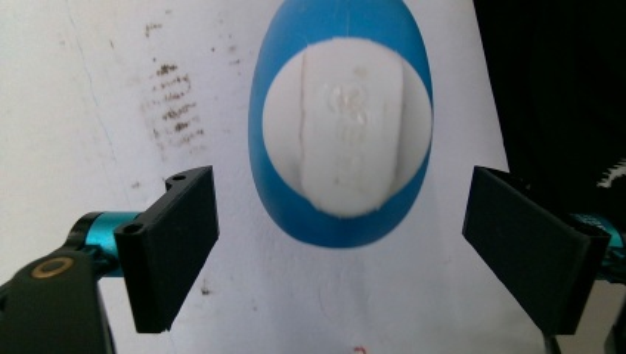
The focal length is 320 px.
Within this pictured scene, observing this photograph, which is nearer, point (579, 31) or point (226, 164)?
point (226, 164)

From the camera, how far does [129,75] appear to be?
0.817 feet

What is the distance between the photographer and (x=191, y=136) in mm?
251

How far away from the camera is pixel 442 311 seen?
10.10 inches

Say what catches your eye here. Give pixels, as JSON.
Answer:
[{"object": "blue bottle", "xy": [340, 139]}]

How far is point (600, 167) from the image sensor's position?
0.995ft

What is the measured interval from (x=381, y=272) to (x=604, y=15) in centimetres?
28.4

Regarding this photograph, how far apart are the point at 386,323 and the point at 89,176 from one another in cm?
26.8

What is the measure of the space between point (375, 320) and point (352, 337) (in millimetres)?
24

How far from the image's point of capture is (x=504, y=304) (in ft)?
0.837

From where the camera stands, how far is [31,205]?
0.260 metres

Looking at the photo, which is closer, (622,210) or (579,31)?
(579,31)

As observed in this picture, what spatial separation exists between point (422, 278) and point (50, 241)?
30.5 cm

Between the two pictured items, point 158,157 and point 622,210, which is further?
point 622,210

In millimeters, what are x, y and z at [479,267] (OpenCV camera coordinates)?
(132, 72, 253)

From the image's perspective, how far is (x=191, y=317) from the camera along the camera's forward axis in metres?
0.263

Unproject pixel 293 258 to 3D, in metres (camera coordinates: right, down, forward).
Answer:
(-0.016, 0.065, 0.257)

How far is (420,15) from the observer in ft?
0.785
